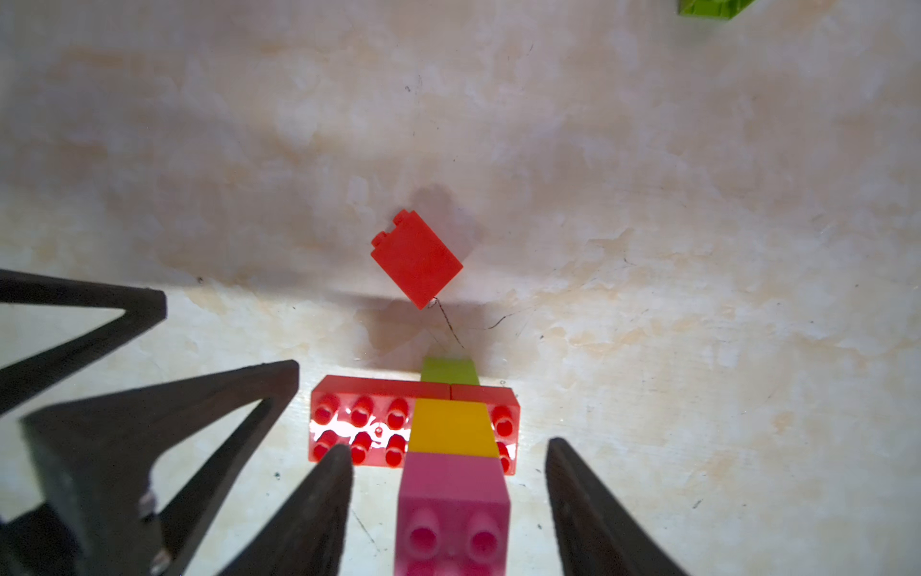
> Estimate the distance between the fingertips and the pink brick located at [450, 494]. Use cm.
0.8cm
